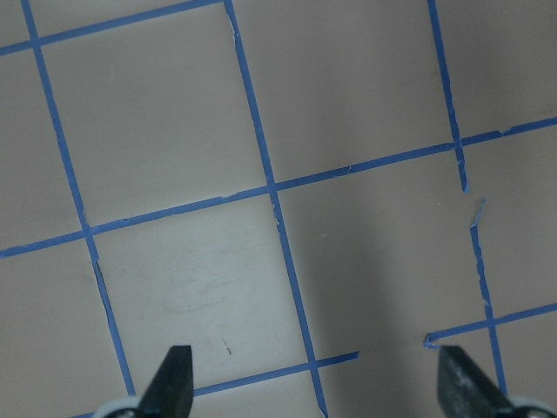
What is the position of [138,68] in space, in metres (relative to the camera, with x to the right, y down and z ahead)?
(-0.177, -0.172, 0.494)

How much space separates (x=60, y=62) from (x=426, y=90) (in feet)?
1.491

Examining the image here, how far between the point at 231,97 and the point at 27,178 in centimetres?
27.6

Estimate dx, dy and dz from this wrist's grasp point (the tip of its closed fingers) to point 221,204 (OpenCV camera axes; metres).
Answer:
(-0.089, -0.064, 0.351)

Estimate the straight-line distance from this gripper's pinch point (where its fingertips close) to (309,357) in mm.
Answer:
397

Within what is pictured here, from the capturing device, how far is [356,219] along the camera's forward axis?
0.517 metres

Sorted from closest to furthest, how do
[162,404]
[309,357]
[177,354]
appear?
[162,404] < [177,354] < [309,357]

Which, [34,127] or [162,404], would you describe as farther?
[34,127]

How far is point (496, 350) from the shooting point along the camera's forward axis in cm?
53.6

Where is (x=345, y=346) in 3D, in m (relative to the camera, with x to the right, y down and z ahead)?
(0.084, 0.182, 0.531)

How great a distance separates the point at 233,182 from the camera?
510 millimetres

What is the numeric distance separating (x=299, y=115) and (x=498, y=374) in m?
0.435

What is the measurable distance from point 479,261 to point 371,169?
7.38 inches

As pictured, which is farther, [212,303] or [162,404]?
[212,303]

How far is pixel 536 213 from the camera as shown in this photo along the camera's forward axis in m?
0.521

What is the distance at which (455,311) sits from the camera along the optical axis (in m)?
0.530

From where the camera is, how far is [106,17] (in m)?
0.489

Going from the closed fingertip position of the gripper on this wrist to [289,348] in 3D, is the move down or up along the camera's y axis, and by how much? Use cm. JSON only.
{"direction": "down", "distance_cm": 12.7}

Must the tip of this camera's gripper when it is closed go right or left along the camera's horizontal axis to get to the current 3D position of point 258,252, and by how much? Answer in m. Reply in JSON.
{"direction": "left", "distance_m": 0.042}

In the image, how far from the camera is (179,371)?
0.129m

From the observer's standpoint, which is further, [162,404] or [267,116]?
[267,116]

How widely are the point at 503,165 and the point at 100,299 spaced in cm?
54.6

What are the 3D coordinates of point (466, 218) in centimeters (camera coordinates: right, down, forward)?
(23.7, 1.3, 52.0)

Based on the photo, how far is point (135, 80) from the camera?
49.6 cm

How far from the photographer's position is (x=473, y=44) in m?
0.500

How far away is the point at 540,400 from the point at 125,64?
0.699 meters

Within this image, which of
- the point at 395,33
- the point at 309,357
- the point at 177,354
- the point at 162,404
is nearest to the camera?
the point at 162,404
